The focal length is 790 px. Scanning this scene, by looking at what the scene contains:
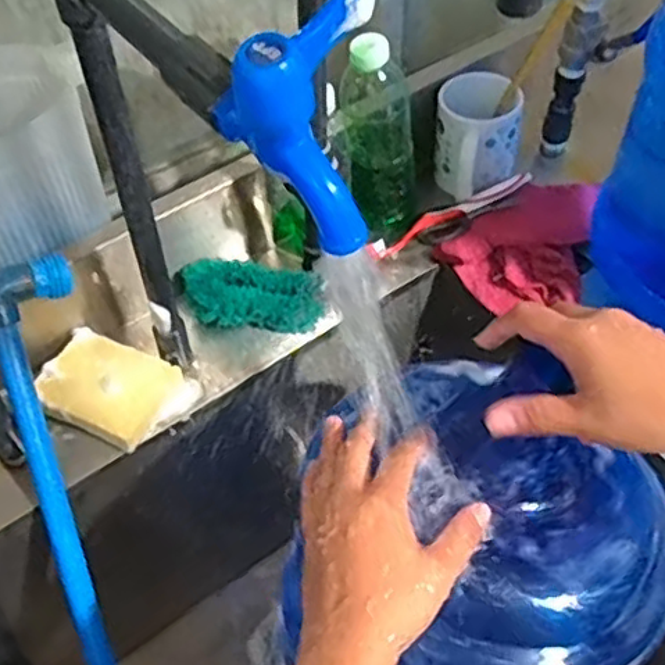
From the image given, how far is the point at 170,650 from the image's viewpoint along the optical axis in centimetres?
87.4

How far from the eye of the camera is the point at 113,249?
25.43 inches

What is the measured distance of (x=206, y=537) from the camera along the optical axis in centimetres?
92.0

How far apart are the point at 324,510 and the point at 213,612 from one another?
50.5 centimetres

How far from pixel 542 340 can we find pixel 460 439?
10.0cm

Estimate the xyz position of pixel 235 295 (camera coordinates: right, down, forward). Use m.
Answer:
(-0.086, -0.033, 0.694)

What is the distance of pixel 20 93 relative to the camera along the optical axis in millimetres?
651

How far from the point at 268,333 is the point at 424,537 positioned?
30.3 cm

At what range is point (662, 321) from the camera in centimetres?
65.1

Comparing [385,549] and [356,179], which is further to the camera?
[356,179]

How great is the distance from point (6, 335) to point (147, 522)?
37.6 centimetres

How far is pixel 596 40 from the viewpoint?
724mm

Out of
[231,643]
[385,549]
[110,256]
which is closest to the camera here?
[385,549]

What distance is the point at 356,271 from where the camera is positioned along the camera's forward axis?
1.111 feet

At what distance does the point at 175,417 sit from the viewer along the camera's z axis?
2.173 ft

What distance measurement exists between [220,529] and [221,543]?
1.6 centimetres

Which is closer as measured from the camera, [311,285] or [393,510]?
[393,510]

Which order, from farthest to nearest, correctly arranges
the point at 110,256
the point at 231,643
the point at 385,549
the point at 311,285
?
the point at 231,643, the point at 311,285, the point at 110,256, the point at 385,549

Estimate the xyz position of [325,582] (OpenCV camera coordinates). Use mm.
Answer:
(-4, 136, 431)

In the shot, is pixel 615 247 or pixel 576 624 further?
pixel 615 247

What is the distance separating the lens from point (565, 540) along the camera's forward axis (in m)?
0.471

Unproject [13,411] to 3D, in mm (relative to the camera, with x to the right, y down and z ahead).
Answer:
(-241, 60, 595)

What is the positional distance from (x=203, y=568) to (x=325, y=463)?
1.590 feet
